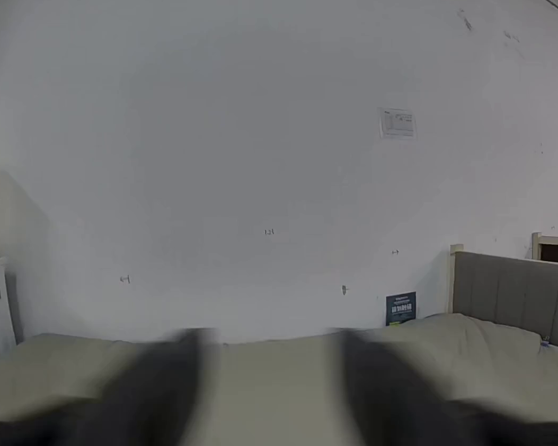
Q: Depth of pixel (295, 10) from the viewer?
[a] 1.319 meters [b] 0.715 meters
A: a
Q: Along the viewing direction, how far away is pixel (82, 47)?
[a] 2.492 meters [b] 1.150 meters
A: b
Q: Distance from pixel (130, 320) to pixel (475, 134)?
[a] 1.452 meters [b] 2.083 meters [c] 2.987 meters
A: b
Q: Depth check: is pixel (130, 320) in front of pixel (331, 399) from the camera's point of view?
[a] Yes [b] No
A: b
Q: For this image, is the camera closer to pixel (241, 360) or not, when compared with pixel (475, 134)?
[a] No [b] Yes
A: b
Q: Compute the depth of pixel (10, 144) in camera coordinates.
[a] 1.097 meters [b] 0.642 meters
A: a
Q: Using depth, how far is pixel (331, 399) from pixel (82, 47)?
[a] 1.858 meters [b] 0.990 meters [c] 3.488 meters [d] 0.528 meters
A: a
